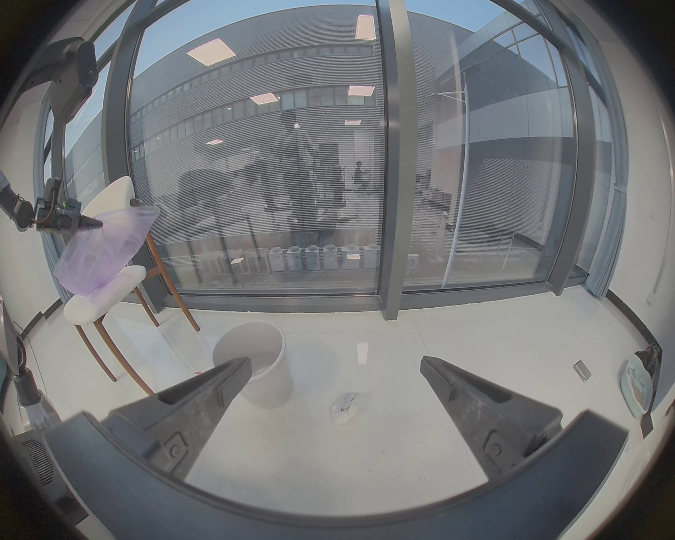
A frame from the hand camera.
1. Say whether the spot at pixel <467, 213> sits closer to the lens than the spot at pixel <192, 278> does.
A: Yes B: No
A: Yes
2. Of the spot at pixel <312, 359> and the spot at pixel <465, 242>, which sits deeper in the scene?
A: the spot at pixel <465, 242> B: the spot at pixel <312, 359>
A: the spot at pixel <465, 242>
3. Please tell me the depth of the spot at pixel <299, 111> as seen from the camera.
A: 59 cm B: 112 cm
A: 59 cm
